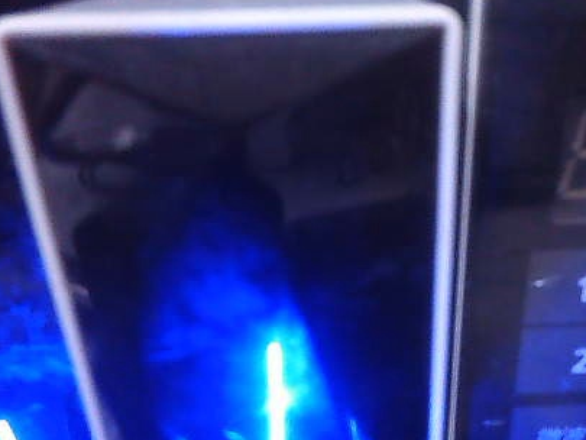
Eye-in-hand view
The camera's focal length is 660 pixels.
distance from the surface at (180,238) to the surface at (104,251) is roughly 0.7 cm
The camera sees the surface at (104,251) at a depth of 6.3 cm.
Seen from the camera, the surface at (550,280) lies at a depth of 10.1 cm.
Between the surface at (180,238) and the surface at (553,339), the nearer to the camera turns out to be the surface at (180,238).
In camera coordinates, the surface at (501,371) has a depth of 10.9 cm.
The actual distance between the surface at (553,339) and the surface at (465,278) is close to 2.0 cm.
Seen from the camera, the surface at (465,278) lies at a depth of 10.2 cm.
